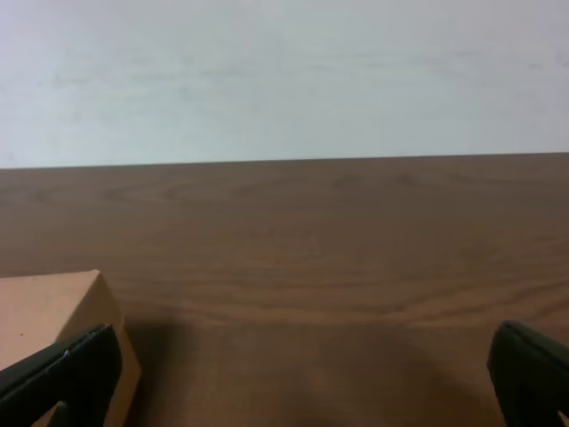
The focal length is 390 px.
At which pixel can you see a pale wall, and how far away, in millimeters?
(305, 71), 543 millimeters

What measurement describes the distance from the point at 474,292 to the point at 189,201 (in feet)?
1.195

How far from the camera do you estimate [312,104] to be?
0.566m

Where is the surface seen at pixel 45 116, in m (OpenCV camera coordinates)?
(-0.381, -0.154, 0.626)

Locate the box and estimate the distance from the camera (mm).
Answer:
(14,338), 197 mm

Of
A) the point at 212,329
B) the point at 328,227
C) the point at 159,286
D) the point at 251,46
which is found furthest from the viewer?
the point at 251,46

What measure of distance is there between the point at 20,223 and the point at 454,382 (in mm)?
533

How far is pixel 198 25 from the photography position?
52.3cm

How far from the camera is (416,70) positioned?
53.0 centimetres

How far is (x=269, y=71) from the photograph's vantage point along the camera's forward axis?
546 mm

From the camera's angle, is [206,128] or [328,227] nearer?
[328,227]

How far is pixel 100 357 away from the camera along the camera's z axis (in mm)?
89

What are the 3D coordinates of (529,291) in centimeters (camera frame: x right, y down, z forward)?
(21.8, 6.9, 33.1)

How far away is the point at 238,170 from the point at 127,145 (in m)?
0.191

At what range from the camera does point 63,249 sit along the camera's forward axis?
450mm

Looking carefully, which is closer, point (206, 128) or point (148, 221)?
point (148, 221)

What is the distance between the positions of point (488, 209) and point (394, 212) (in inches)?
4.48

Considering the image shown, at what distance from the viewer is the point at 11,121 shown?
0.639 metres

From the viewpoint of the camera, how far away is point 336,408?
10.11 inches
